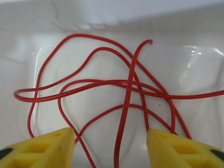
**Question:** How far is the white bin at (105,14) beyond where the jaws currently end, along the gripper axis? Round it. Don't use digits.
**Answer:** four centimetres

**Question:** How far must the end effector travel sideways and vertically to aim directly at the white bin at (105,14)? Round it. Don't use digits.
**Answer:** left: zero centimetres / up: seven centimetres

